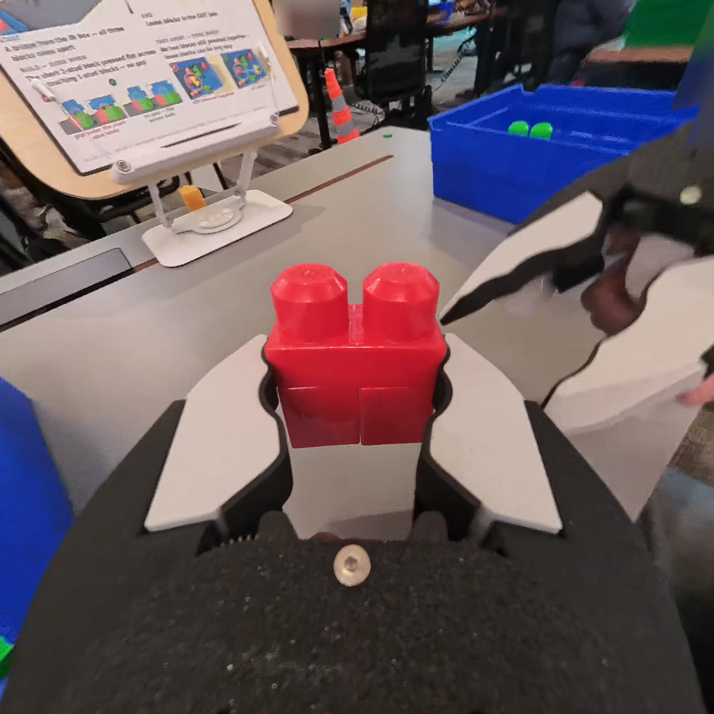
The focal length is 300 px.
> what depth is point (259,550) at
around 51 mm
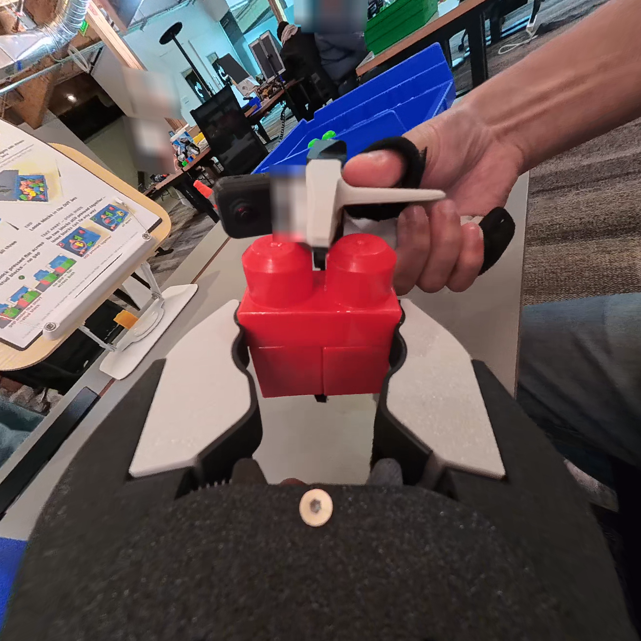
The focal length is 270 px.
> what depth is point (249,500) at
around 50 mm
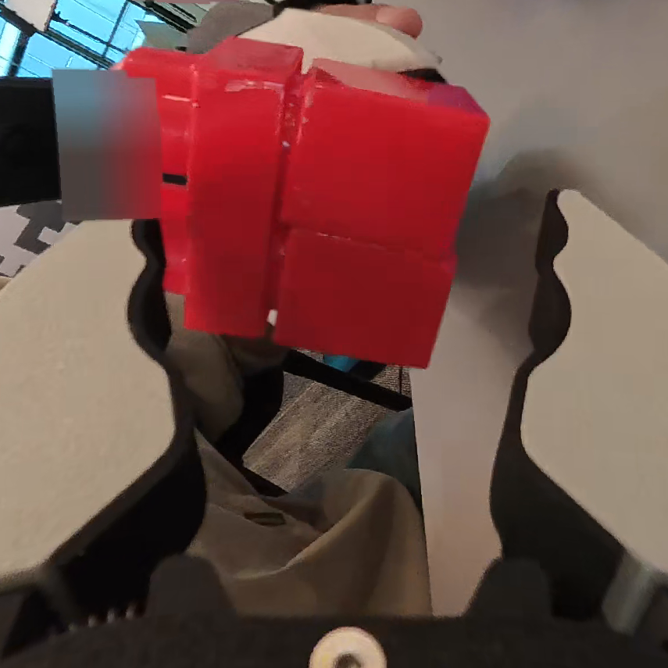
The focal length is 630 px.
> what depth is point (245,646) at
around 56 mm
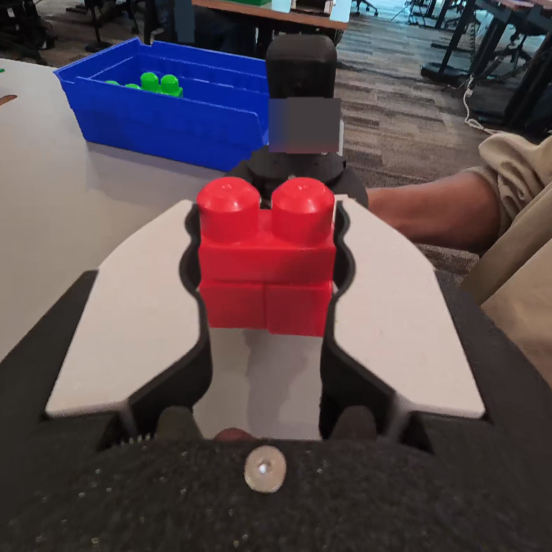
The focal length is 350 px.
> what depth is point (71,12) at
around 3281 mm
